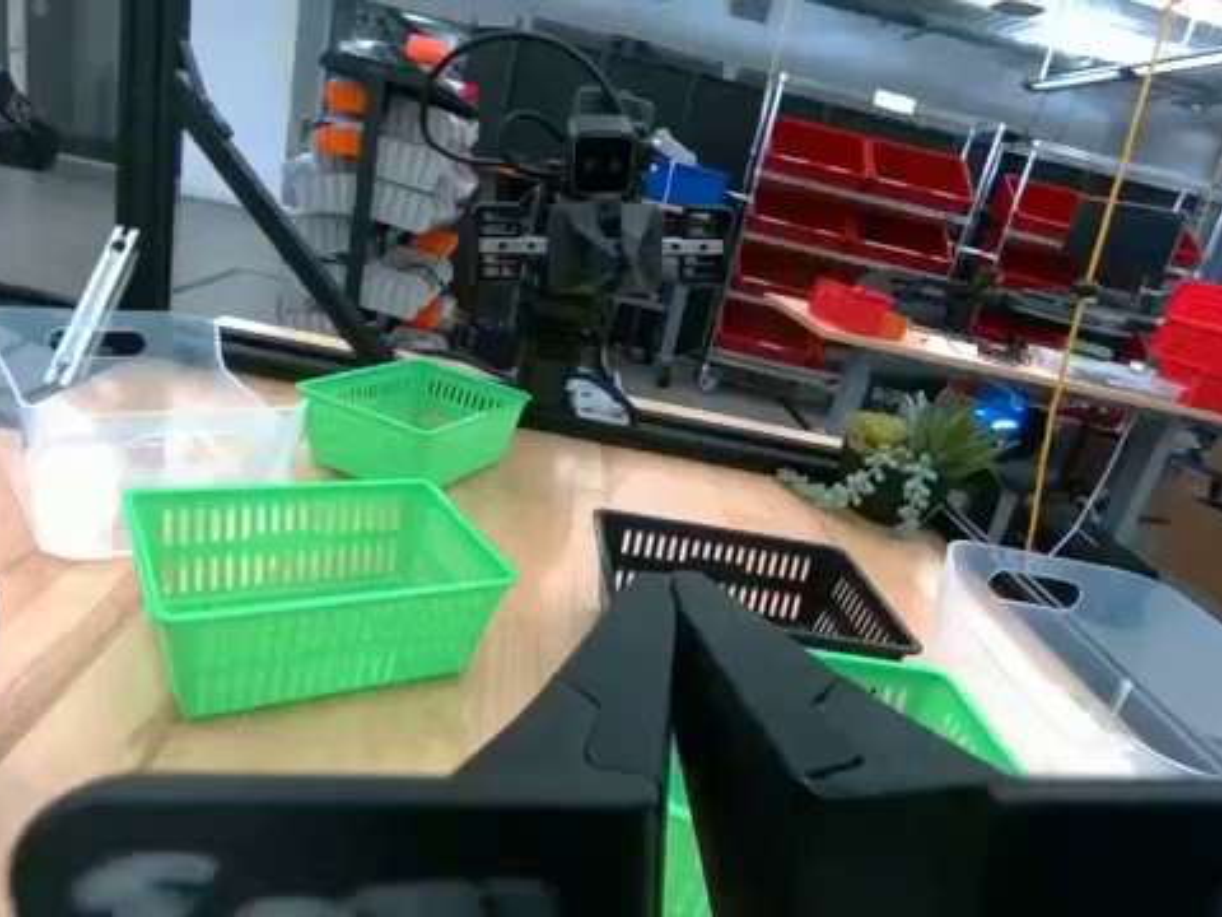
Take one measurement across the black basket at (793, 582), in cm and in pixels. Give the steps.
Physical span ≈ 15.7 cm
Edge pixels: (602, 552), (889, 610)
Span in the image = √((889 − 602)² + (610 − 552)²) = 293 px
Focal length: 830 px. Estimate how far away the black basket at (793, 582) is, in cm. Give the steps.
Distance from the camera = focal length × physical span / span in the image = 830 × 15.7 / 293 = 44.5 cm
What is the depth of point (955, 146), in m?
4.257
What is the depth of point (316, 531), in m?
0.419
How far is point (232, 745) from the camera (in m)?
0.317
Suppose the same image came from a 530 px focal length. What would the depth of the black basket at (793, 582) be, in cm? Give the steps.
Distance from the camera = focal length × physical span / span in the image = 530 × 15.7 / 293 = 28.4 cm
